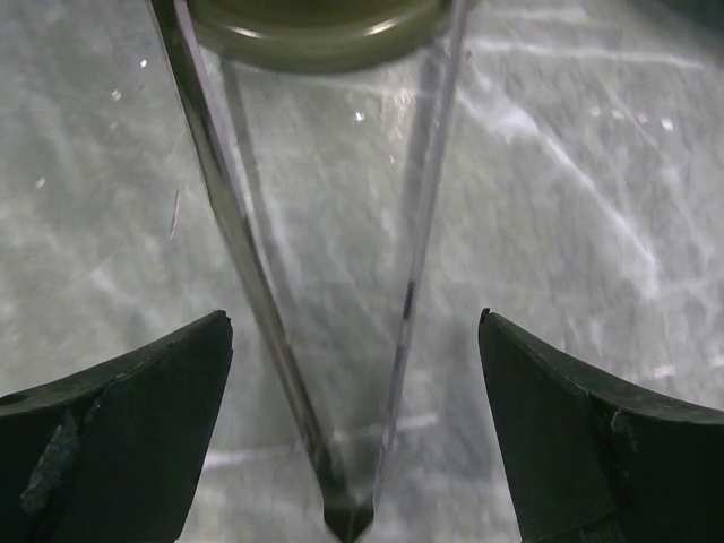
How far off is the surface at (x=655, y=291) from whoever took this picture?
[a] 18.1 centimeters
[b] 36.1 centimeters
a
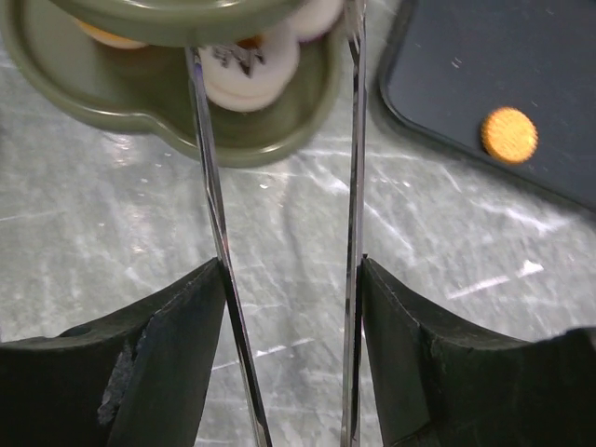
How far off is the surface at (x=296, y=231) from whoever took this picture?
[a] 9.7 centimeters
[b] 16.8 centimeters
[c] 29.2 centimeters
c
